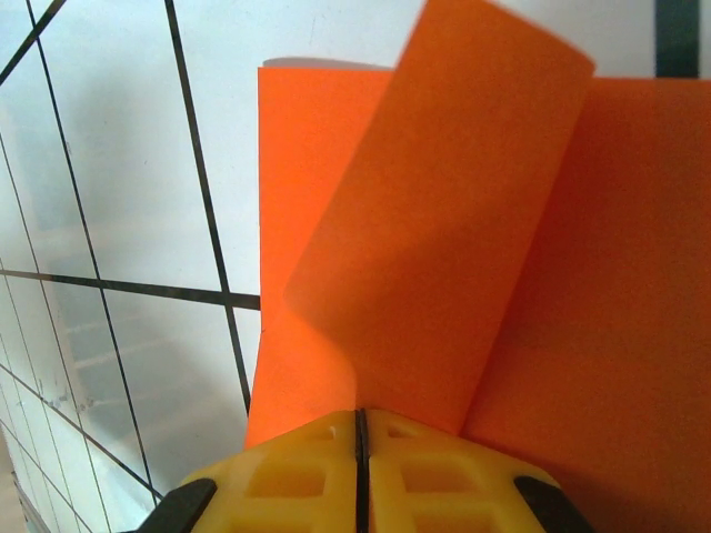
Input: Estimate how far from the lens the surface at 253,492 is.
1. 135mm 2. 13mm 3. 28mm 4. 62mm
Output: 4. 62mm
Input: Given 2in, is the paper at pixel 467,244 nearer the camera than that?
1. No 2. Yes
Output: 1. No
